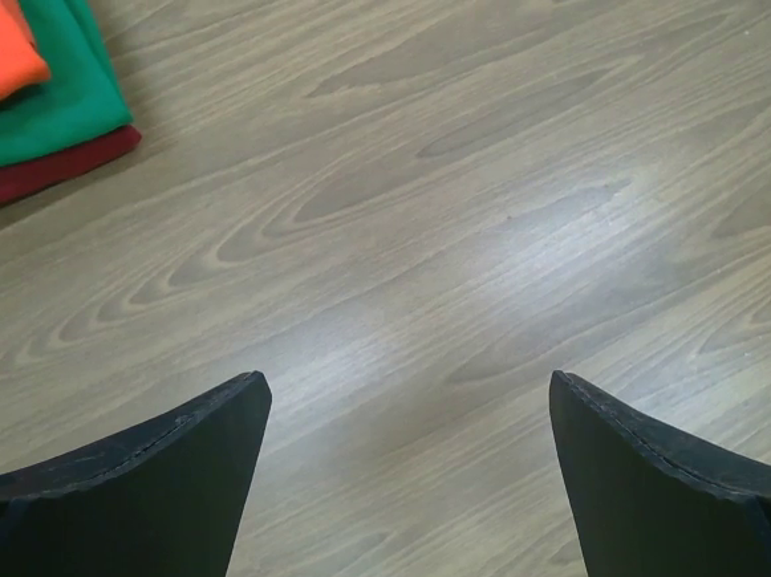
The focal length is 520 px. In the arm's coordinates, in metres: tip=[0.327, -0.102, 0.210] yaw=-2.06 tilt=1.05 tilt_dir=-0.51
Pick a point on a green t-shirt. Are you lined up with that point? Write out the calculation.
Green t-shirt: pixel (72, 109)
Spot straight below the gripper: (407, 398)
Offset right in the picture ≈ -0.190 m
Offset up in the picture ≈ 0.161 m
Picture right, in the arm's axes = (cos(yaw), sin(yaw)) = (cos(-2.06), sin(-2.06)) = (-0.470, -0.883)
Picture up, in the arm's axes = (-sin(yaw), cos(yaw)) = (0.883, -0.470)
Move = offset right * picture right + offset up * picture up = -0.190 * (-0.470, -0.883) + 0.161 * (0.883, -0.470) = (0.231, 0.092) m
Target = tip + move = (0.327, -0.102) + (0.231, 0.092) = (0.558, -0.010) m
Length of the move = sqrt(0.231^2 + 0.092^2) = 0.249 m
Lined up (within 0.02 m)? 0.249 >= 0.02, so no
